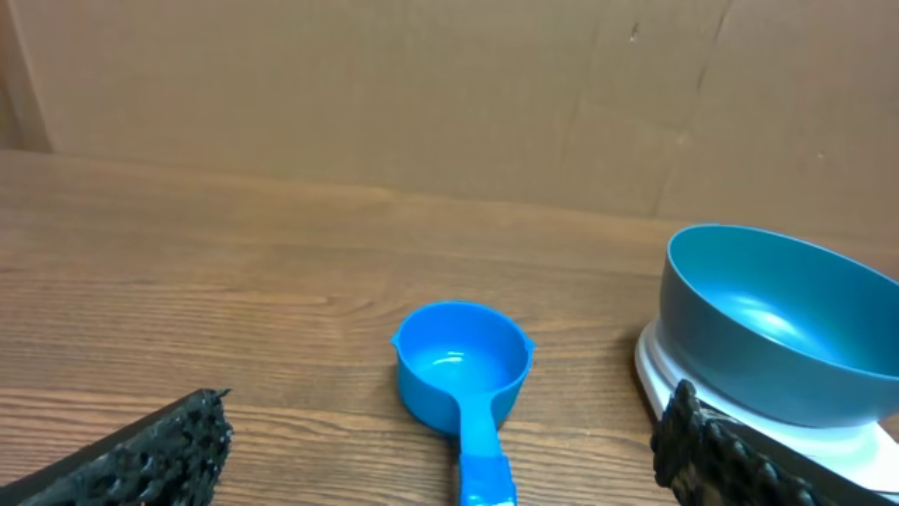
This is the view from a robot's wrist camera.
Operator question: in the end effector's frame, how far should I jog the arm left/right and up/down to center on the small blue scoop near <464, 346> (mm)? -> right by 10mm / down by 139mm
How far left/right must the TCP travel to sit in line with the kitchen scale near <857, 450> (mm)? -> right by 256mm
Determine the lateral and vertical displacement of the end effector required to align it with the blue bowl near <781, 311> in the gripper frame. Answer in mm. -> right by 266mm / down by 129mm
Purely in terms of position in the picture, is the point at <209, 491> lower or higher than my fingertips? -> lower
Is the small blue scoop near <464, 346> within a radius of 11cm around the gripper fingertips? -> no
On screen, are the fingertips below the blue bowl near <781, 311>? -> yes
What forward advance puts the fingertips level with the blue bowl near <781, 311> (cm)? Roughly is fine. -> 24cm
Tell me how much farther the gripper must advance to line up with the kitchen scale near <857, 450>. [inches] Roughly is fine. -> 5in
